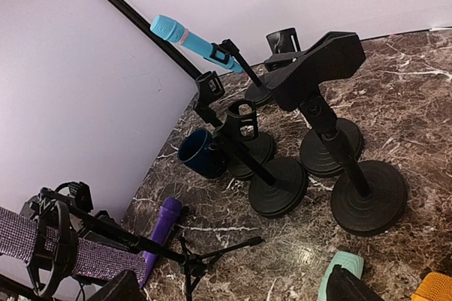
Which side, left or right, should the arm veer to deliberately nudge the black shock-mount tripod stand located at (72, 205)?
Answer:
left
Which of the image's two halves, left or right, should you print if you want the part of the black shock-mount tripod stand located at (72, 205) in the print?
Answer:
left
